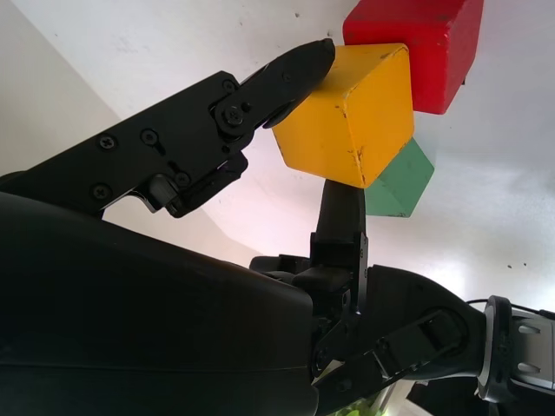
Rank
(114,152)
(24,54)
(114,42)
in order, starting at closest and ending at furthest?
(114,152) → (114,42) → (24,54)

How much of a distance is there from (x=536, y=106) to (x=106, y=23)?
1.263 ft

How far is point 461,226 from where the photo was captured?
0.32 metres

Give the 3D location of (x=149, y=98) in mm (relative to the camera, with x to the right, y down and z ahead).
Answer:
(-166, -143, 447)

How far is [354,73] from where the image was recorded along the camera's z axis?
12.2 centimetres

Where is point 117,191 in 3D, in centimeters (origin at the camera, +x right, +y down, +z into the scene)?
(-3.5, -0.4, 7.5)

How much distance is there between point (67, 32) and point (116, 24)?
12.1 centimetres

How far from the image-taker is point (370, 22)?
147 millimetres

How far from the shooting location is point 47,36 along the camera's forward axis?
0.45m

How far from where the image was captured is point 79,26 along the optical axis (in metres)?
0.39

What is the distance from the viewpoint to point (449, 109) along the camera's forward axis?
8.61 inches

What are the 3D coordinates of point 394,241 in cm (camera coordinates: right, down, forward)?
(14.7, 4.2, 42.3)

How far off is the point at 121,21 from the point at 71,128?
17.32 inches

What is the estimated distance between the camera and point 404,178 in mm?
253

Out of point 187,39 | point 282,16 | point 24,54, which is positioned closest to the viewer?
point 282,16

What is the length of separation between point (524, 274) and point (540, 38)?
25.3 centimetres

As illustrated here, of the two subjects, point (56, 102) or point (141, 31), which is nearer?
point (141, 31)

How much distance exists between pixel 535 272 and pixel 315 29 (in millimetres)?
297

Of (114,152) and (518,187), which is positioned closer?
(114,152)

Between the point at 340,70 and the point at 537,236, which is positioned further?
the point at 537,236

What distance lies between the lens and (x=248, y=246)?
3.081ft

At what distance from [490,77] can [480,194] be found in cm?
11.2

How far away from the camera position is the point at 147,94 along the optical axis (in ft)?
1.45
